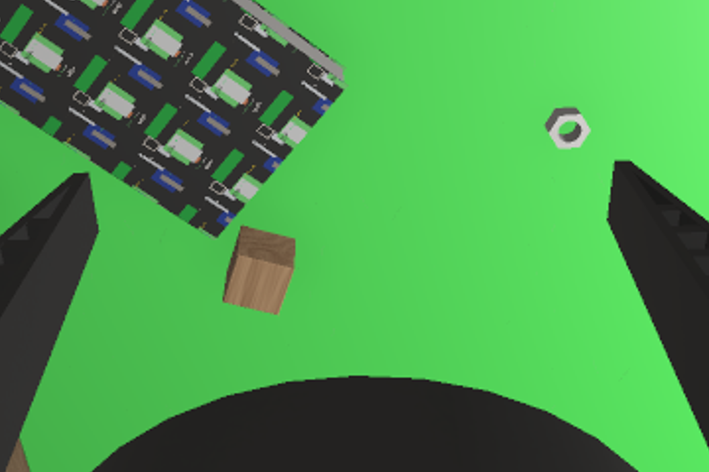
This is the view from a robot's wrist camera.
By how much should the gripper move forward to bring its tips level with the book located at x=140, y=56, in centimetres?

about 37.4 cm

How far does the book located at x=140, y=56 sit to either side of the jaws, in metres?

left: 0.130 m

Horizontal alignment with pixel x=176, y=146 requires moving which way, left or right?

left

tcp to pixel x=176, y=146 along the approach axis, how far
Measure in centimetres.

about 37.2 cm

